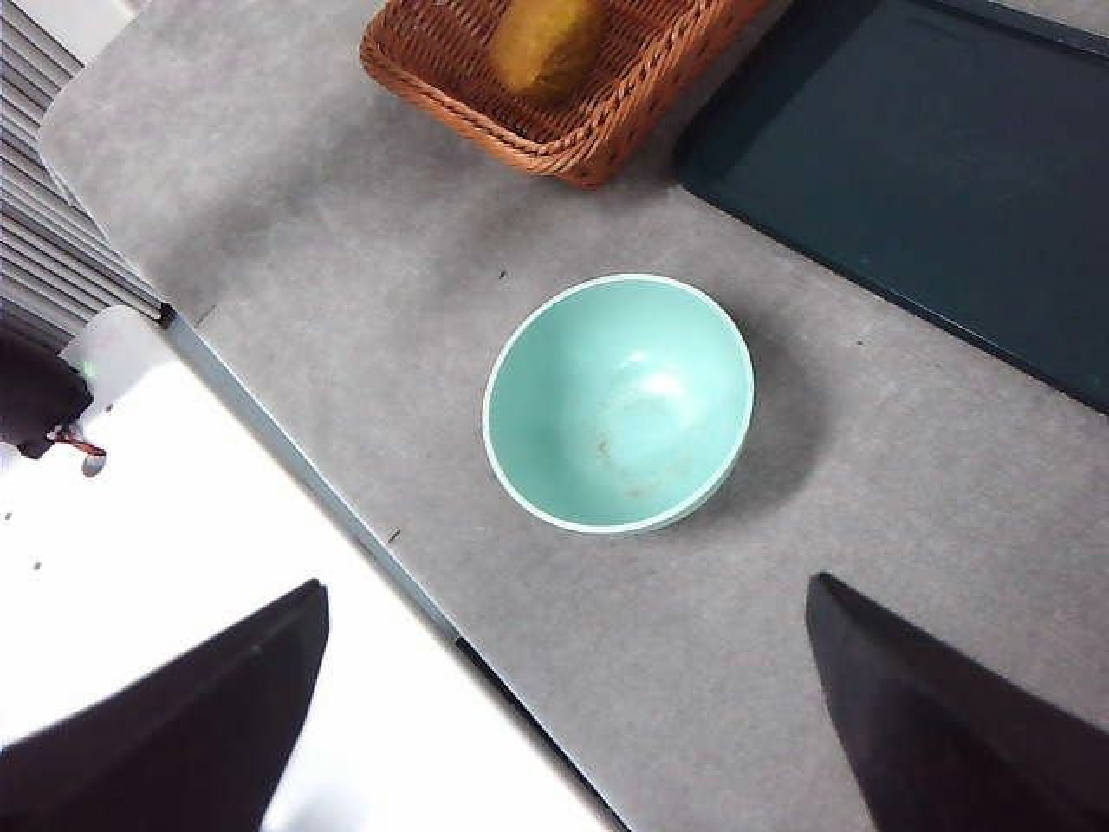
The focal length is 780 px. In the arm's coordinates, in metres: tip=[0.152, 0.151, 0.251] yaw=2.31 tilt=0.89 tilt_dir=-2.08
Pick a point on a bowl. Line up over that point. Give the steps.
Bowl: at (621, 389)
Spot straight below the gripper: (770, 723)
Offset right in the image ≈ -0.055 m
Offset up in the image ≈ 0.155 m
Image right, in the arm's axes = (cos(yaw), sin(yaw)) = (cos(2.31), sin(2.31)) = (-0.674, 0.739)
Image up, in the arm's axes = (-sin(yaw), cos(yaw)) = (-0.739, -0.674)
Move = offset right × image right + offset up × image up = -0.055 × (-0.674, 0.739) + 0.155 × (-0.739, -0.674) = (-0.077, -0.145) m
Goal = tip + move = (0.152, 0.151) + (-0.077, -0.145) = (0.075, 0.006) m
Distance to move = √((-0.077)² + (-0.145)²) = 0.164 m
Lined up to begin with (within 0.02 m)? 0.164 ≥ 0.02, so no
